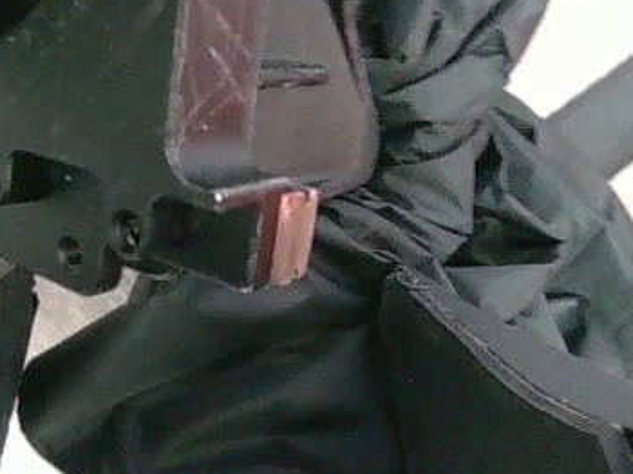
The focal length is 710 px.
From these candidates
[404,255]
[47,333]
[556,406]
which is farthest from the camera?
[47,333]

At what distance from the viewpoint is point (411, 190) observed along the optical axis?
15.4 centimetres

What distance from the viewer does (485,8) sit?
0.16 metres

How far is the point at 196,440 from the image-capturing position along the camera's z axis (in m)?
0.13

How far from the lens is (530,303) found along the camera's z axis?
0.17 meters

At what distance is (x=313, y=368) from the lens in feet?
0.45

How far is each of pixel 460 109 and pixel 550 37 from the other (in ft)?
0.28

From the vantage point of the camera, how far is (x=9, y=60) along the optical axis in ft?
0.25

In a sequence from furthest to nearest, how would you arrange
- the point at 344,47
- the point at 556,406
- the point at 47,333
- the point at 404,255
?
the point at 47,333 > the point at 404,255 > the point at 344,47 > the point at 556,406

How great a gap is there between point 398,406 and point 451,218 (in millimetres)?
43

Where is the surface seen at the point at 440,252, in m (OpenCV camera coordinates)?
(0.026, 0.003, 0.157)

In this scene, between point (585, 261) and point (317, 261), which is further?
point (585, 261)

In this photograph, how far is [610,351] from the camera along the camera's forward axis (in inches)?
7.70

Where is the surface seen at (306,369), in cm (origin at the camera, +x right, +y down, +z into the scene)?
(-0.2, 2.5, 13.7)

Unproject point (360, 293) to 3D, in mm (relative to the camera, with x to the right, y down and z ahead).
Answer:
(8, 11, 144)

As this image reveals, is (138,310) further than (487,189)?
No

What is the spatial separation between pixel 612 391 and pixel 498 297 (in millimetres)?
77

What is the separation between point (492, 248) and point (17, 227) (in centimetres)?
11.9

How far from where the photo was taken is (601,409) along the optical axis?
80mm

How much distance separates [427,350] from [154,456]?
2.12 inches

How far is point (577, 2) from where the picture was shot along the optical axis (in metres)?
0.23

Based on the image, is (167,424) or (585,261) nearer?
(167,424)

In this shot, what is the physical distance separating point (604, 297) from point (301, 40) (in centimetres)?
12.2
